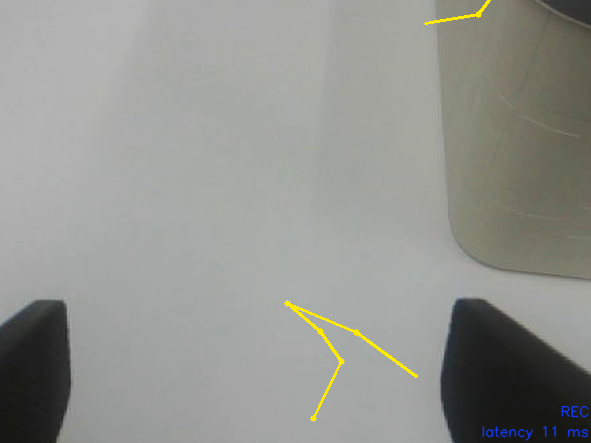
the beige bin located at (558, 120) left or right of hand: Right.
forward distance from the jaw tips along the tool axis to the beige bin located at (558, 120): 17.5 centimeters.
